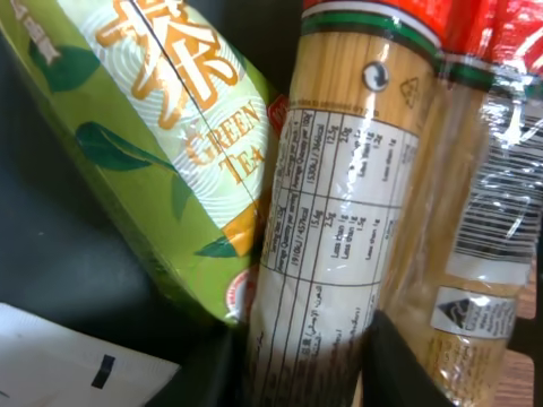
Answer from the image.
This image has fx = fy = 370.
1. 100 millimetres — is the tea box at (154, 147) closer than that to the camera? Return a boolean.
True
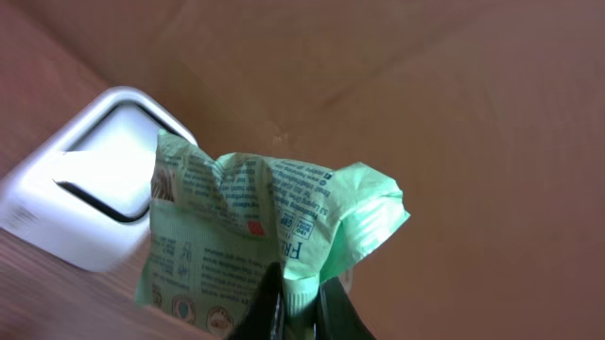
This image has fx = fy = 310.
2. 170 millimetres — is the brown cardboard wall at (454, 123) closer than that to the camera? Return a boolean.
False
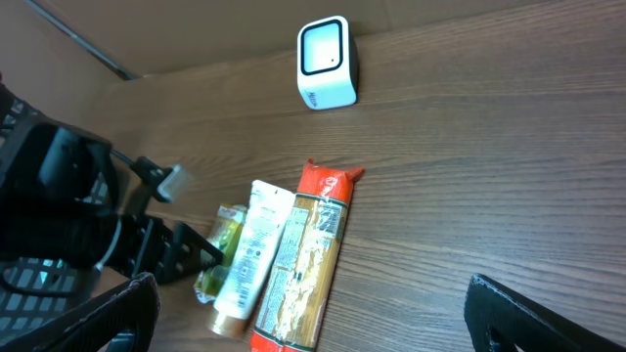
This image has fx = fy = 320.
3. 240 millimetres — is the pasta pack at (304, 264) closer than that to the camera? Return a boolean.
False
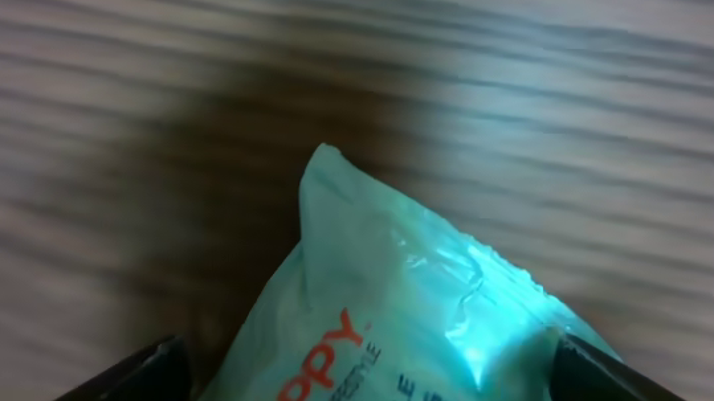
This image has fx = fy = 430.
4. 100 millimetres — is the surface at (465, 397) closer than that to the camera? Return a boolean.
True
